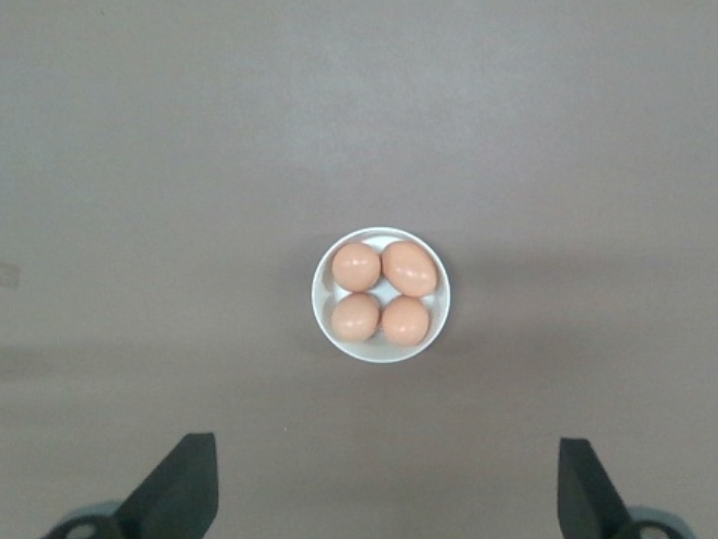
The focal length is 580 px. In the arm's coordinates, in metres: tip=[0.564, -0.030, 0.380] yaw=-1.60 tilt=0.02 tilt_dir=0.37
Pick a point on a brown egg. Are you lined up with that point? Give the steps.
Brown egg: pixel (408, 267)
Where the gripper would land: (418, 271)
Error right in the image: about -0.008 m
Error up in the image: about 0.004 m
Image right, in the arm's axes = (cos(yaw), sin(yaw)) = (cos(-1.60), sin(-1.60)) = (-0.029, -1.000)
Image up, in the arm's axes = (-sin(yaw), cos(yaw)) = (1.000, -0.029)
Move = error right * image right + error up * image up = -0.008 * (-0.029, -1.000) + 0.004 * (1.000, -0.029) = (0.004, 0.008) m
Goal = tip + move = (0.564, -0.030) + (0.004, 0.008) = (0.568, -0.022) m
Length of the move = sqrt(0.004^2 + 0.008^2) = 0.009 m
Lined up (within 0.02 m)? 0.009 < 0.02, so yes
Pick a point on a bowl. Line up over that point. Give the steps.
Bowl: pixel (375, 350)
Where the gripper would land: (418, 271)
Error right in the image: about -0.039 m
Error up in the image: about -0.071 m
Image right, in the arm's axes = (cos(yaw), sin(yaw)) = (cos(-1.60), sin(-1.60)) = (-0.029, -1.000)
Image up, in the arm's axes = (-sin(yaw), cos(yaw)) = (1.000, -0.029)
Move = error right * image right + error up * image up = -0.039 * (-0.029, -1.000) + (-0.071) * (1.000, -0.029) = (-0.070, 0.041) m
Goal = tip + move = (0.564, -0.030) + (-0.070, 0.041) = (0.494, 0.011) m
Length of the move = sqrt((-0.070)^2 + 0.041^2) = 0.081 m
Lined up before the move (within 0.02 m)? 0.081 >= 0.02, so no
